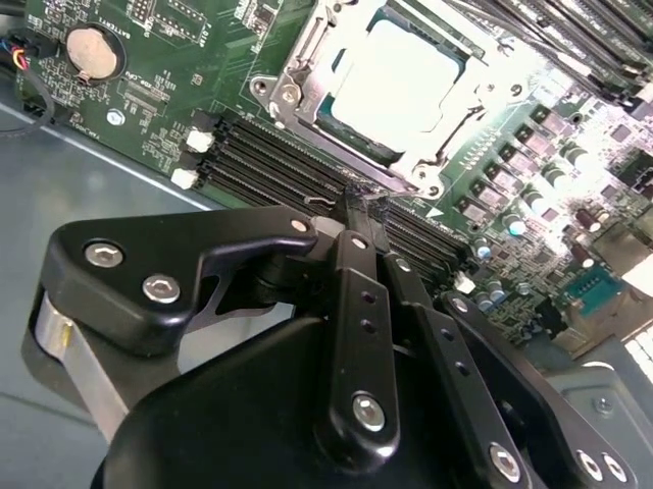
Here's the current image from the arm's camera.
Compare the depth of the spot at pixel (451, 309) and the spot at pixel (126, 20). Which is farther? Answer in JSON.
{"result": "spot at pixel (126, 20)"}
Compare the depth of the spot at pixel (410, 457) and the spot at pixel (644, 152). Which is farther? Answer in JSON.
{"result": "spot at pixel (644, 152)"}
How long would a straight line from the spot at pixel (126, 20) to the spot at pixel (644, 152) be in centimetres? Answer in JSON.
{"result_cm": 23.3}
camera to the spot at pixel (217, 67) distance pls
Report lengths in centimetres. Answer in JSON.
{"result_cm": 17.1}
